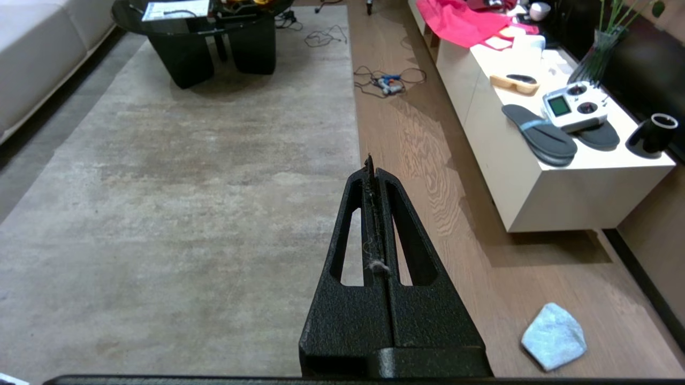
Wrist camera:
Prompt: Along the viewing direction, how far away is the cloth at pixel (554,336), in cm? Roughly is fine.
Response: Around 99 centimetres.

Prompt: Say the depth of pixel (585,210). (in cm) Roughly is fine.
Response: 109 centimetres, roughly.

Prompt: Can you measure pixel (125,87) to pixel (630,54), in cm? Roughly is fine.
Response: I get 235 centimetres.

Prompt: If you measured from the camera, would pixel (62,217) or pixel (630,54) be closer?
Response: That would be pixel (630,54).

Prompt: Estimate, in the real 3D scene, the distance from pixel (62,217) to the cloth at pixel (554,336). (in cm) Roughly is fine.
Response: Somewhere around 177 centimetres.

Prompt: Compute the depth of pixel (125,87) in camera coordinates. (in cm) Roughly is fine.
Response: 195 centimetres from the camera.

Prompt: Depth reading at pixel (671,191), in cm? Roughly is fine.
Response: Close to 102 centimetres.

Prompt: What depth does the camera see pixel (569,229) at, in cm? Roughly is fine.
Response: Roughly 117 centimetres.

